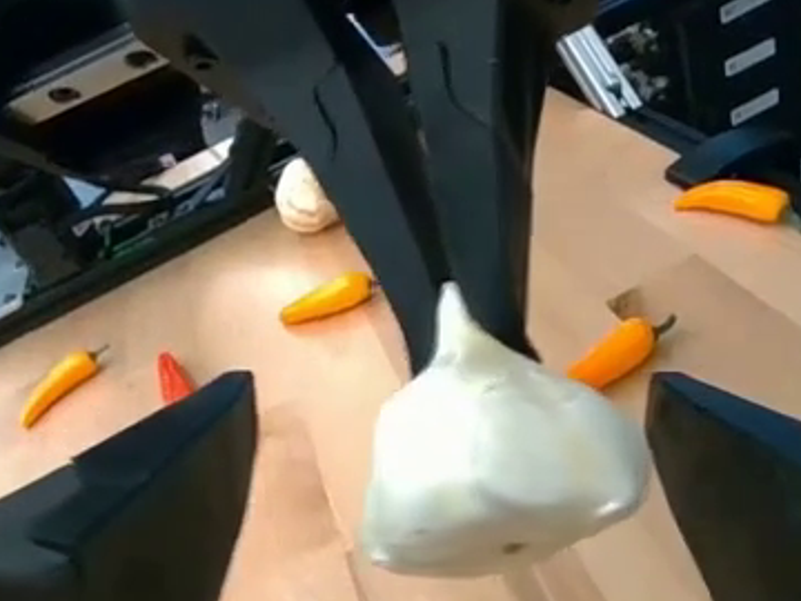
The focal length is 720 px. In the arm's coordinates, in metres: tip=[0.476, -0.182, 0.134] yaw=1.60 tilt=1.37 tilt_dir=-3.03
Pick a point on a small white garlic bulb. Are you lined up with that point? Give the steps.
Small white garlic bulb: pixel (510, 466)
Where the gripper would land if lowered vertically: (461, 413)
Error right in the image ~ 0.007 m
Error up in the image ~ -0.023 m
Image right, in the arm's axes = (cos(yaw), sin(yaw)) = (cos(1.60), sin(1.60)) = (-0.029, 1.000)
Image up, in the arm's axes = (-sin(yaw), cos(yaw)) = (-1.000, -0.029)
Move = error right * image right + error up * image up = 0.007 * (-0.029, 1.000) + (-0.023) * (-1.000, -0.029) = (0.023, 0.008) m
Goal = tip + move = (0.476, -0.182) + (0.023, 0.008) = (0.499, -0.174) m
Length of the move = sqrt(0.023**2 + 0.008**2) = 0.024 m
Lined up (within 0.02 m)? 0.024 >= 0.02, so no
